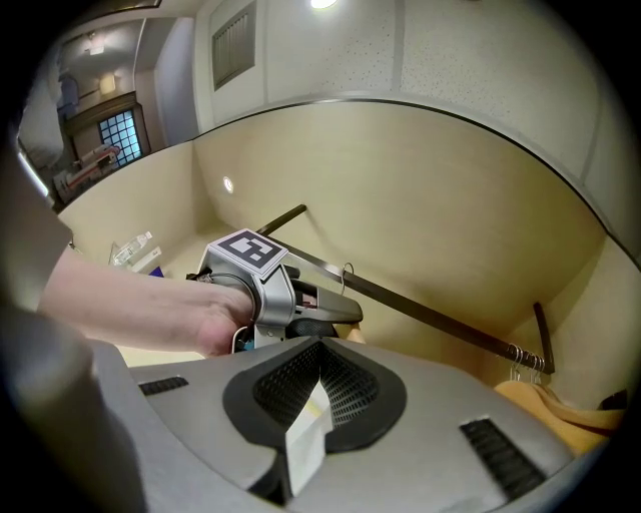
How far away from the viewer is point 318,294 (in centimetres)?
16.7

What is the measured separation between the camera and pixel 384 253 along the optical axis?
1.381 feet

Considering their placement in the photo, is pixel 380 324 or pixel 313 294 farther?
pixel 380 324

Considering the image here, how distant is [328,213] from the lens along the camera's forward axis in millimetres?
447

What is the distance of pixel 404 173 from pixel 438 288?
32.8cm

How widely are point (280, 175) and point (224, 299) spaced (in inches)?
17.98

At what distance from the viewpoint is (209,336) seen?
102 millimetres

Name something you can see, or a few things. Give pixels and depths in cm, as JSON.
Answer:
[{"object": "rail", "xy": [431, 316], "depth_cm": 21.1}]

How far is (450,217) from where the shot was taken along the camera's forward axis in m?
0.264

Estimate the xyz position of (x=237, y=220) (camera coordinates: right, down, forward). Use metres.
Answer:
(-0.499, -0.229, 0.824)

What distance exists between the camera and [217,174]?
65.9cm

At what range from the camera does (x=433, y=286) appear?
1.252ft

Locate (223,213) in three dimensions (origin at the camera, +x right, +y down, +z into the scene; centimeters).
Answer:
(-65.1, -30.3, 88.8)

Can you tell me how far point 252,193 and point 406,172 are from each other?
1.902ft

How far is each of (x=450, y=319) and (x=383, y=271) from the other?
10.46 inches

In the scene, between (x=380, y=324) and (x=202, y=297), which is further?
(x=380, y=324)

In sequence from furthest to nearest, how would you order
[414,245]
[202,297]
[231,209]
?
[231,209]
[414,245]
[202,297]

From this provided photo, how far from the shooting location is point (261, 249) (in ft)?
0.502
